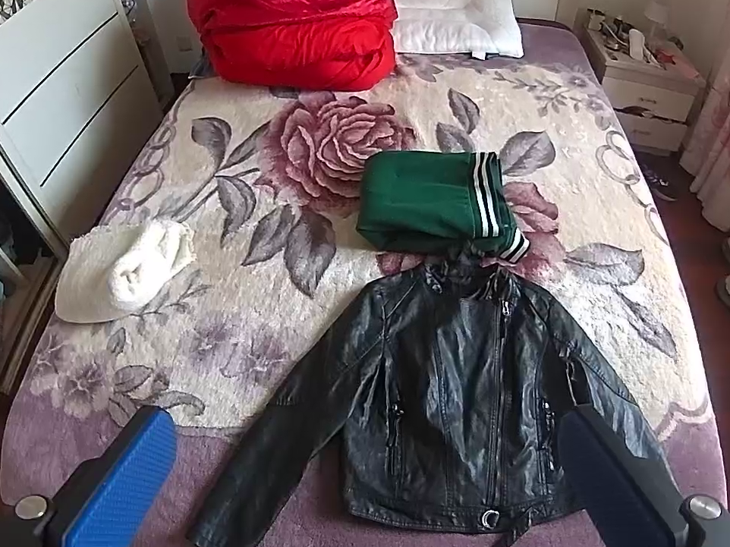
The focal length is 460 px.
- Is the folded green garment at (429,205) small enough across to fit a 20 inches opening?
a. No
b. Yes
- b.
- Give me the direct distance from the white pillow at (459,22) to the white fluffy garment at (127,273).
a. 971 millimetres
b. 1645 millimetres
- b.
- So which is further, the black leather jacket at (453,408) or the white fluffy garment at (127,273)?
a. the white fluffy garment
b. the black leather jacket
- a.
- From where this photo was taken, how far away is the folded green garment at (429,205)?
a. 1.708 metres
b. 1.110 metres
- b.
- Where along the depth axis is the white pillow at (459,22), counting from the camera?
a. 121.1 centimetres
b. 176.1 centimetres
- b.
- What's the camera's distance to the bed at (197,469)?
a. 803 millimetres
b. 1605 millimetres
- a.
